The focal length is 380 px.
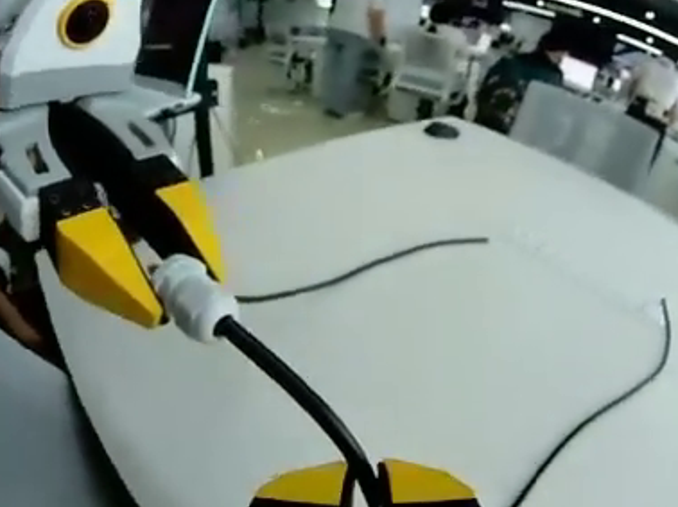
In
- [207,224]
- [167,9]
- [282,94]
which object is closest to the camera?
[207,224]

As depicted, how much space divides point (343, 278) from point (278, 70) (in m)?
4.728

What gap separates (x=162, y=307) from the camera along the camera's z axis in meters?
0.117

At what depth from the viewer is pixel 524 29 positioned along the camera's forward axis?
4.100 metres

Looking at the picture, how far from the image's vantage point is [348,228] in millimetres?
536

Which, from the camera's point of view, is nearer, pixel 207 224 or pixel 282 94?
pixel 207 224

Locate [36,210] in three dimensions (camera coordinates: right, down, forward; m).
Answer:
(-0.112, -0.018, 0.107)

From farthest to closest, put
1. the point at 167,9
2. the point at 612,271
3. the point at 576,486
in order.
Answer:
the point at 167,9
the point at 612,271
the point at 576,486

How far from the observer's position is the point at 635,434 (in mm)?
266

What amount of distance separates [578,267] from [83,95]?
2.032ft

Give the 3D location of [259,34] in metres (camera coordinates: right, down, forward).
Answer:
(-1.196, -3.262, 4.895)

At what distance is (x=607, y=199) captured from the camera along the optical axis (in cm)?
77.4

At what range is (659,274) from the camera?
519mm

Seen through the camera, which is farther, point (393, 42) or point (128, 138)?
point (393, 42)

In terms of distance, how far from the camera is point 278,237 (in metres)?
0.506

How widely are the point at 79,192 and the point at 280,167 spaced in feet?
1.956

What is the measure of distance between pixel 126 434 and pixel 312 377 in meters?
0.175

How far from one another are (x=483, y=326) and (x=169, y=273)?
0.353 m

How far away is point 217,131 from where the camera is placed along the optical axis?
1.951 m

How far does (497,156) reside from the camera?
0.888 metres

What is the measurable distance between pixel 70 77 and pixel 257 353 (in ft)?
0.473

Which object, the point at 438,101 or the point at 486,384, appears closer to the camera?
the point at 486,384

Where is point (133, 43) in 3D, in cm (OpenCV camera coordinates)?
(-9.7, -10.1, 14.1)
